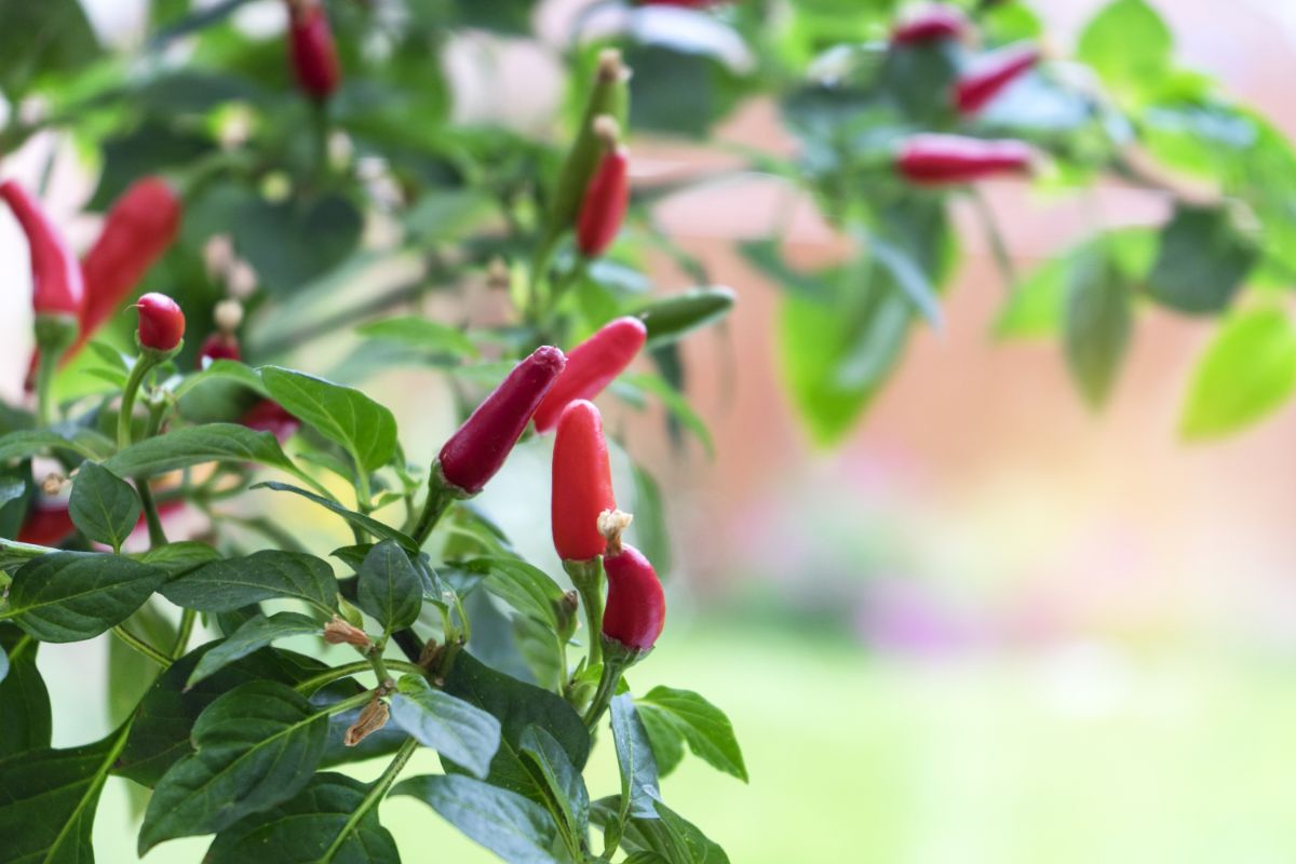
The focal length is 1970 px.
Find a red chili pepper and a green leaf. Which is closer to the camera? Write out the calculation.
Red chili pepper: at (581, 483), depth: about 36.3 cm
Green leaf: at (238, 761), depth: about 32.0 cm
Compare the depths: 32.0 < 36.3
Closer to the camera: green leaf
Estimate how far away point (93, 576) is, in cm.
33.8
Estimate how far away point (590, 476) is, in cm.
36.3
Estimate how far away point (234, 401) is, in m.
0.43
